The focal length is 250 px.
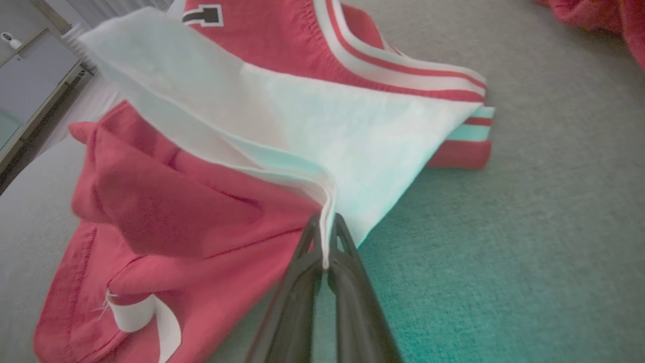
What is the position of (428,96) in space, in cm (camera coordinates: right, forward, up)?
(5.3, 12.5, 5.3)

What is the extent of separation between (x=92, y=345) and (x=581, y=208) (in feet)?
0.86

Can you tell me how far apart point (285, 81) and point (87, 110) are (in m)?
2.49

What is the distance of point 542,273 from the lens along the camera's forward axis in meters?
0.10

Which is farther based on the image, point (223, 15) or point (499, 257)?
point (223, 15)

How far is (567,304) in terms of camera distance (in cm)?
9.1

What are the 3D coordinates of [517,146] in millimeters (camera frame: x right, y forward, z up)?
(96, 120, 27)

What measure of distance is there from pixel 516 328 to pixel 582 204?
0.06m

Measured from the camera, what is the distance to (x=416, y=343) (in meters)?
0.10

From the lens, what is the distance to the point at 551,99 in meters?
0.12

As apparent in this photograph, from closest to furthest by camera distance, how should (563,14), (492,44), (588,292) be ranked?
(588,292)
(563,14)
(492,44)

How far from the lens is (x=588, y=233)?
0.10 meters

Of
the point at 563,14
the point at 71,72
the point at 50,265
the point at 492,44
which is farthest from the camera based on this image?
the point at 71,72

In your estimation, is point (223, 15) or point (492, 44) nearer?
point (223, 15)

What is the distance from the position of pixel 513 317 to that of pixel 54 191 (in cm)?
44.0

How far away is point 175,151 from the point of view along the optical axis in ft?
0.40

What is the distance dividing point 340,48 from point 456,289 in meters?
0.13

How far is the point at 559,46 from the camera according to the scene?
137mm

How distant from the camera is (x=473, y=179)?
0.397 ft

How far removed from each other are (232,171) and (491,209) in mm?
120

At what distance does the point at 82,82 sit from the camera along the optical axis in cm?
238.4

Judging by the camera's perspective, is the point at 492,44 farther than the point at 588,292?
Yes

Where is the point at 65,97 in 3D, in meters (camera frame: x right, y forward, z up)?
(-2.526, 2.304, 1.019)
